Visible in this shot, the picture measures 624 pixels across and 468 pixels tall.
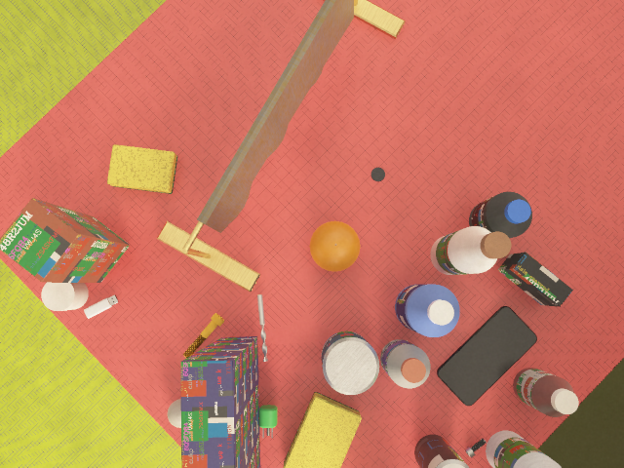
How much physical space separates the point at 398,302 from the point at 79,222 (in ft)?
1.461

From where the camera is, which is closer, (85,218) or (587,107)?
(85,218)

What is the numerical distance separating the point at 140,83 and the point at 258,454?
22.70 inches

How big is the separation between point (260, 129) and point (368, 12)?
315 mm

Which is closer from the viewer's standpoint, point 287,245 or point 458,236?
point 458,236

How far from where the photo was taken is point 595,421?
1.210 m

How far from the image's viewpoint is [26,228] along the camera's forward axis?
2.321ft

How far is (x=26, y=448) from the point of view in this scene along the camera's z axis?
5.467 ft

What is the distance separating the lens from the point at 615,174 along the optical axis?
914mm

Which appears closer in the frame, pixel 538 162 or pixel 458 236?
pixel 458 236

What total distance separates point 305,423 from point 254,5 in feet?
2.062

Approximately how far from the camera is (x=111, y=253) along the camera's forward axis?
0.856 m

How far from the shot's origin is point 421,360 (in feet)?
2.579

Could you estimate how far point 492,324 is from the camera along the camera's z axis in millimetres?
888

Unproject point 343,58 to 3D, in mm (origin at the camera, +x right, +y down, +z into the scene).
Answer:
(49, -268, 929)

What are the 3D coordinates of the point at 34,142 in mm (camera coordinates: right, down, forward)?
(-420, -138, 918)

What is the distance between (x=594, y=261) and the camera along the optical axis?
0.904 metres
